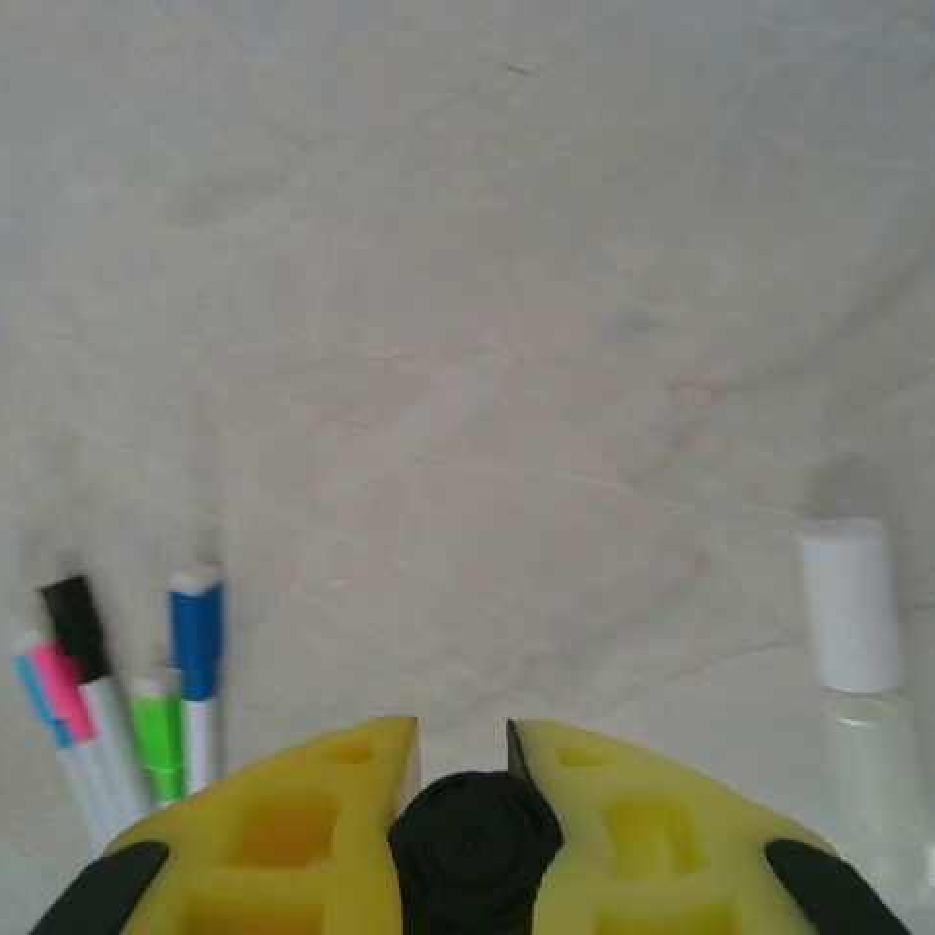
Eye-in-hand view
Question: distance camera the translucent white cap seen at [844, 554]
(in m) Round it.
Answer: 0.15 m

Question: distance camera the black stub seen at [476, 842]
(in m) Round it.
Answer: 0.07 m

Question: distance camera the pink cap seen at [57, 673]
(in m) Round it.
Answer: 0.25 m

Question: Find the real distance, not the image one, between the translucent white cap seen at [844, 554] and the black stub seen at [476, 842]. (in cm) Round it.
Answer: 11 cm

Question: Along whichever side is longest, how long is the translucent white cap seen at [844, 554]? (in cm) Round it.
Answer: 4 cm

